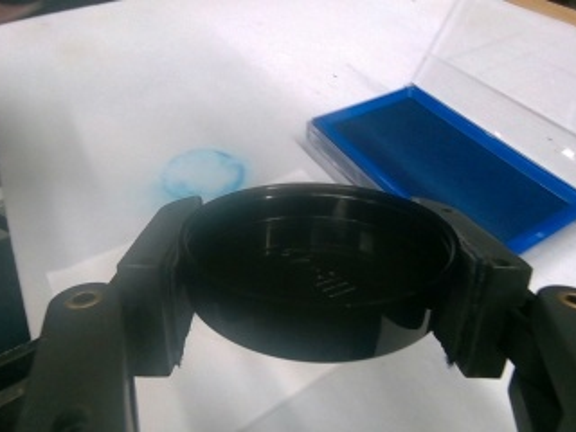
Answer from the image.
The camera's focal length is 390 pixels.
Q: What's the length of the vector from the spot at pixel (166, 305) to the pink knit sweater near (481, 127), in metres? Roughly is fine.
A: pink knit sweater not found
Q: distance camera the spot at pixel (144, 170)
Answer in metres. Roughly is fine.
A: 0.23 metres
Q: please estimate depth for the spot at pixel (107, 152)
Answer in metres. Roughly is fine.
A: 0.24 metres
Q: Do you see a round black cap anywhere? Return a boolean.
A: true
